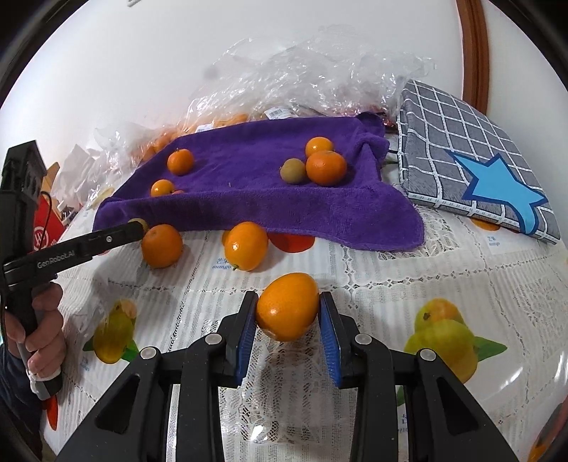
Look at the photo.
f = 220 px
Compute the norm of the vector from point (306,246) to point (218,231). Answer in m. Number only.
0.08
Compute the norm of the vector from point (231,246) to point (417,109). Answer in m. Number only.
0.32
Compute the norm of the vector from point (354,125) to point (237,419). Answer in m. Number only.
0.34
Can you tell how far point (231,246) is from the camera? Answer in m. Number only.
0.15
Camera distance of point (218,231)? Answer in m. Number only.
0.20
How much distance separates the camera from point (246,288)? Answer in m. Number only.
0.15
